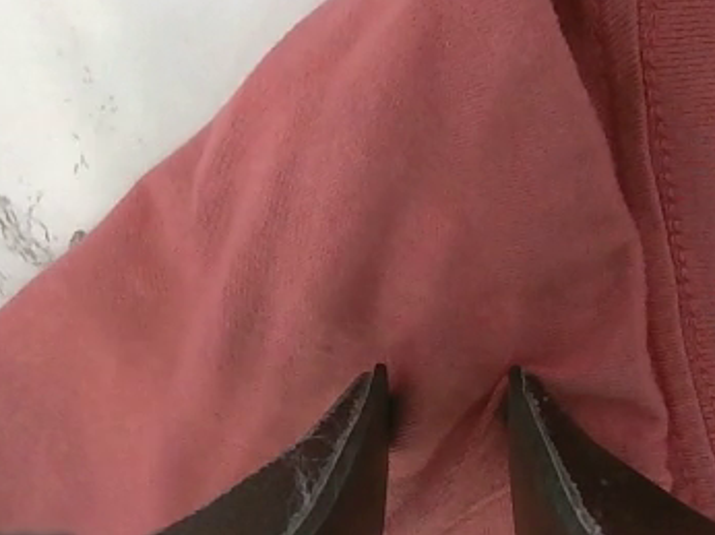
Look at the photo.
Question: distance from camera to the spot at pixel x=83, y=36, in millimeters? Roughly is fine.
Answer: Roughly 171 mm

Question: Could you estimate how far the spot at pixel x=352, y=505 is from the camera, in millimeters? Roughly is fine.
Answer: Roughly 98 mm

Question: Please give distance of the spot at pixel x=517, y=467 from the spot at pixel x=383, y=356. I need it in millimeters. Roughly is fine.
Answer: Roughly 36 mm

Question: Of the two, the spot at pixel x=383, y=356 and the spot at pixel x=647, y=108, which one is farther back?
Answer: The spot at pixel x=383, y=356

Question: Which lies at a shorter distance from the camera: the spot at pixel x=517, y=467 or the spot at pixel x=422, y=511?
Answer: The spot at pixel x=517, y=467

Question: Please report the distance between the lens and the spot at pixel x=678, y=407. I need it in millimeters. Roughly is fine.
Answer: Roughly 134 mm

